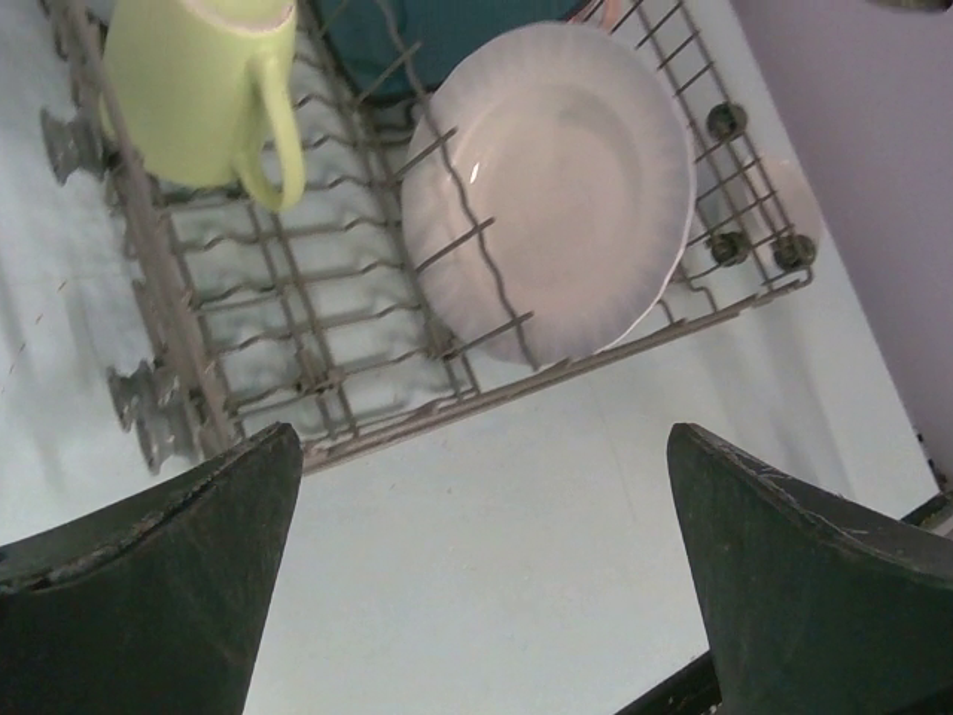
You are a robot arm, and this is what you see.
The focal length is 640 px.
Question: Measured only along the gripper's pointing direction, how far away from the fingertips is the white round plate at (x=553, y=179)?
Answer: Still 22.0cm.

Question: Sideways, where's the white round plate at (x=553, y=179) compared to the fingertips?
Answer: Approximately 3.9cm to the right.

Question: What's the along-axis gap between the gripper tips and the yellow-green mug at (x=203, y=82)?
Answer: That'd be 19.2cm.

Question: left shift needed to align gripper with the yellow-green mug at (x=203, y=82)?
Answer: yes

